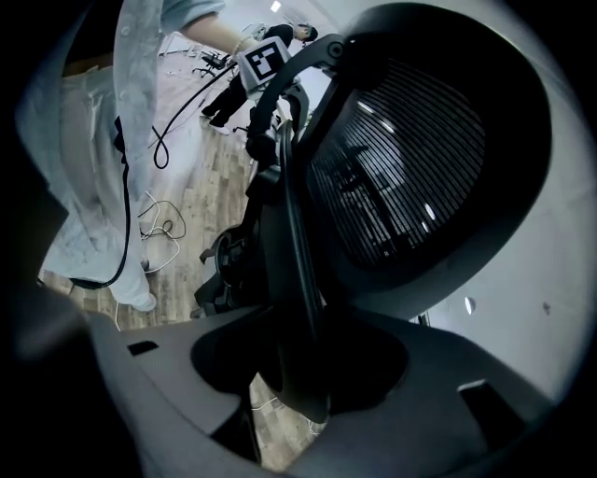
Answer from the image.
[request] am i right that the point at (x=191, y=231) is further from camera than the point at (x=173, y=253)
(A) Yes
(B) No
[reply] (A)
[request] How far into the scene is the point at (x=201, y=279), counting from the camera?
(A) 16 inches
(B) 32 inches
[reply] (B)
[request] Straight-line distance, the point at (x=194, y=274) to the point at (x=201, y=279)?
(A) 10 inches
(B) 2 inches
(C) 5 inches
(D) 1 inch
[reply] (B)
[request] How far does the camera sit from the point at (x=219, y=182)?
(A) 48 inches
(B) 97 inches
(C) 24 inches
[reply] (A)
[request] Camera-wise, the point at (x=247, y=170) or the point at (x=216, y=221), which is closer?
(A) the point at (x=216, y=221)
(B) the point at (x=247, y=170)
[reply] (A)
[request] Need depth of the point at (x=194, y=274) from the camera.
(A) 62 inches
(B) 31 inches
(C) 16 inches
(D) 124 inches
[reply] (B)
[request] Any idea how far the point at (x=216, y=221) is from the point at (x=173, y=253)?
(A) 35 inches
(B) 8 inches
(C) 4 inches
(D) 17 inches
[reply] (D)
